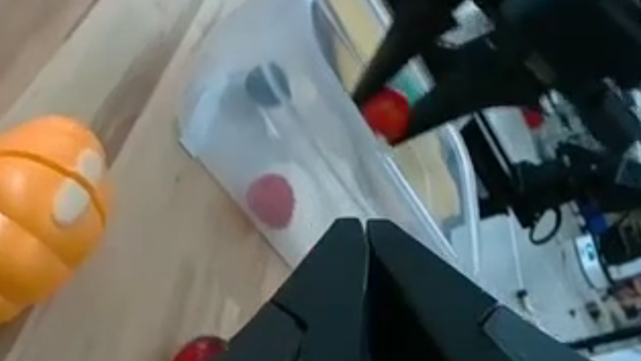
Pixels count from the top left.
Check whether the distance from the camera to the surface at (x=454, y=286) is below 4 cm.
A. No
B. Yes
A
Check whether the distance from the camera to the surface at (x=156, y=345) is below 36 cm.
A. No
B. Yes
B
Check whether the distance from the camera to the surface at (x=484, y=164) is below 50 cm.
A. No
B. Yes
A
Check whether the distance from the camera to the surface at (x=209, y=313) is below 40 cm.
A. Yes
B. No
A
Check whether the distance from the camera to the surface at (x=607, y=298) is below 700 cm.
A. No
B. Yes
B
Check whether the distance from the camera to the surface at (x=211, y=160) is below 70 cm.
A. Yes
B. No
A
